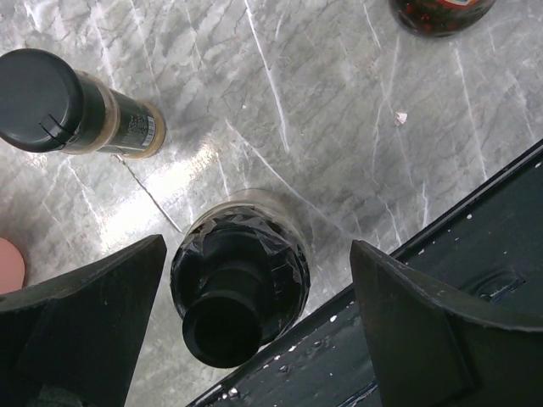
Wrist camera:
Input: Please report the distance between the lens and the black-topped jar at column 237, row 288. Give it in inches. Use a full sentence.
Output: Along the camera's viewing axis, the black-topped jar at column 237, row 288 is 4 inches out.
Input: Order the spot at pixel column 137, row 128 and the black-capped spice jar at column 78, row 103 by distance to the camera: which is closest? Use a full sentence.
Output: Comparing the spot at pixel column 137, row 128 with the black-capped spice jar at column 78, row 103, the nearer to the camera is the black-capped spice jar at column 78, row 103.
Input: What's the depth to the spot at pixel column 20, row 127? Give it in inches. Use a full sentence.
Output: In camera coordinates, the spot at pixel column 20, row 127 has a depth of 5 inches.
